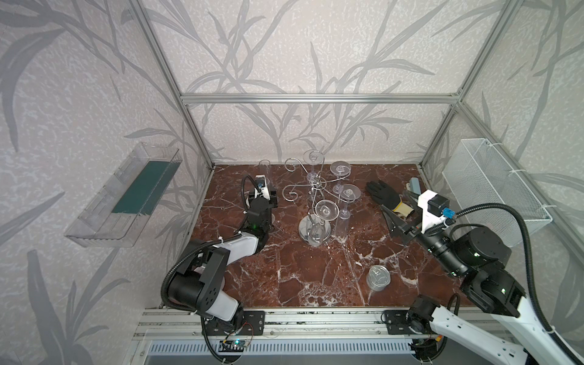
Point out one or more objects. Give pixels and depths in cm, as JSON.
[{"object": "clear flute glass", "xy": [314, 157], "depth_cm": 76.8}, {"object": "green mat in tray", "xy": [150, 185], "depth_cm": 65.6}, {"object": "aluminium frame crossbar", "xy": [184, 99], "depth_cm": 96.1}, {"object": "clear flute glass", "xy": [340, 168], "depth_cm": 77.1}]
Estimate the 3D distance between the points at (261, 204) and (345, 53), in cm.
65.1
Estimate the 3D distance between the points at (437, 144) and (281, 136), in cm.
79.6
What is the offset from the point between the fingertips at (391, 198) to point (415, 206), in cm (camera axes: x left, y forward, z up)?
-6.2, 0.3, -2.1
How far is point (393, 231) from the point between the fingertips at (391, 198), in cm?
8.3
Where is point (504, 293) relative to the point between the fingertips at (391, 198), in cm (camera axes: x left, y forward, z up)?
-15.4, -14.5, -16.7
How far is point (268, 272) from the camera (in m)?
0.87
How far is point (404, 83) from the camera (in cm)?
94.4
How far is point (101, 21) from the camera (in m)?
0.62
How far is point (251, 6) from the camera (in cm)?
73.8
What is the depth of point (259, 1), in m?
0.73
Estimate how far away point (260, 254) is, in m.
0.91
